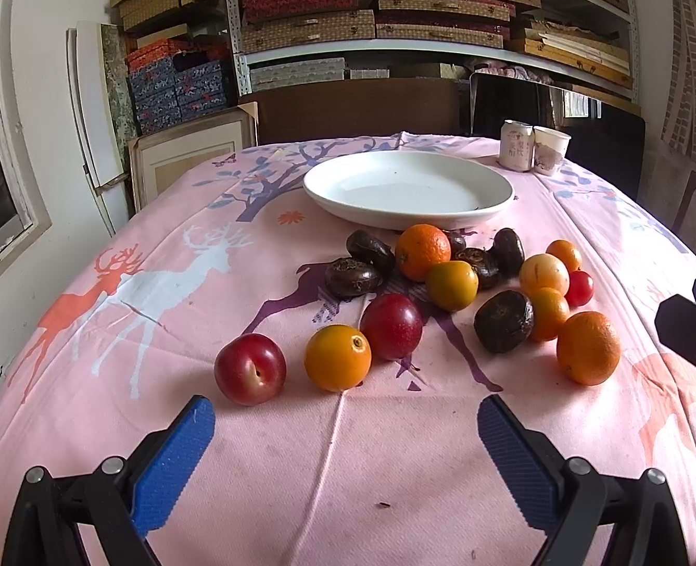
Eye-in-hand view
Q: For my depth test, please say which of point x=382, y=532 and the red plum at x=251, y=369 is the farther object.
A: the red plum at x=251, y=369
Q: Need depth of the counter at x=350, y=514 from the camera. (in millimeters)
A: about 116 mm
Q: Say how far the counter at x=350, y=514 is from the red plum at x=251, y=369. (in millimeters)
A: about 87 mm
